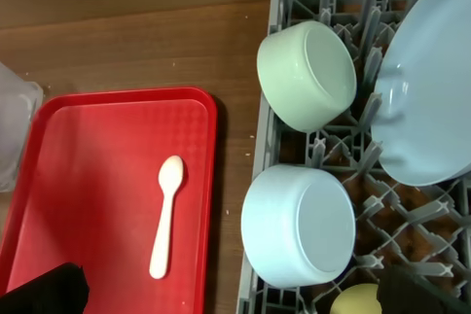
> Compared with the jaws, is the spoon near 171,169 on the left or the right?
Left
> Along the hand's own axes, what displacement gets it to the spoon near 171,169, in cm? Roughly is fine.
8 centimetres to the left, 11 centimetres down and 30 centimetres forward
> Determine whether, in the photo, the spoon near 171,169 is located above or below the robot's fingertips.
Above
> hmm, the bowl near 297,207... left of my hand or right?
Right
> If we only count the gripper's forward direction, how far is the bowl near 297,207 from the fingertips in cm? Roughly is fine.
Approx. 14 centimetres
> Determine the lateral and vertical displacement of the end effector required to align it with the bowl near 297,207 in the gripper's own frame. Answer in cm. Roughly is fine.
5 centimetres to the right and 7 centimetres down
